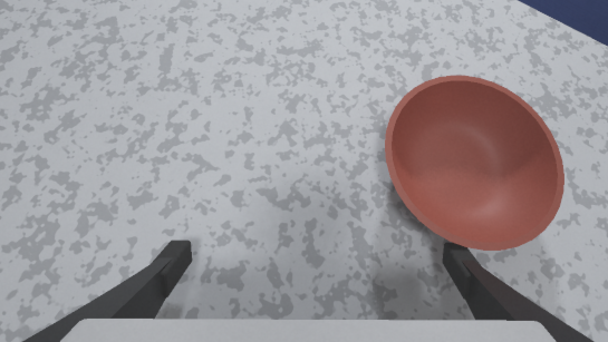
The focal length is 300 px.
**Question:** how far should the hand go to the side and up or down to be in front of the bowl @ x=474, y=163
[cm]
**Answer:** 7.8 right, 2.7 up

**Question:** Given the gripper's current pointing direction, how far ahead of the fingertips is the bowl? [cm]
**Answer:** 3.3

